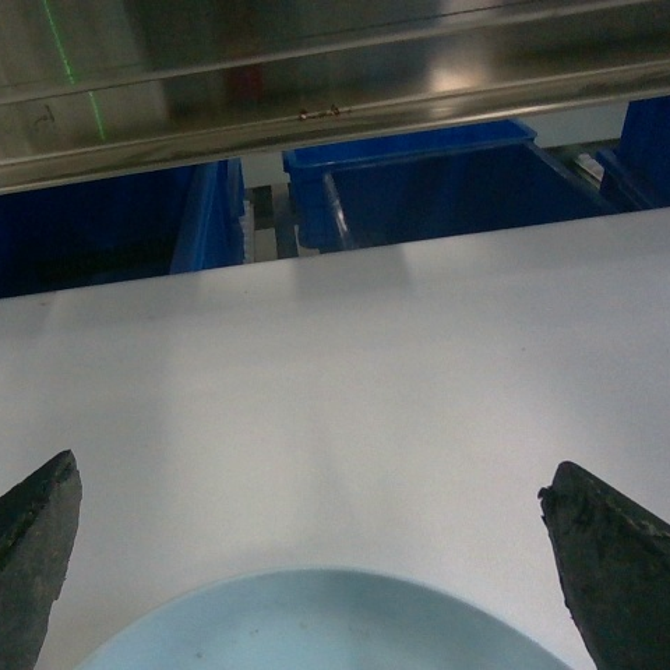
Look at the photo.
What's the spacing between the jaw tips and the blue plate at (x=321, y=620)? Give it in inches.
3
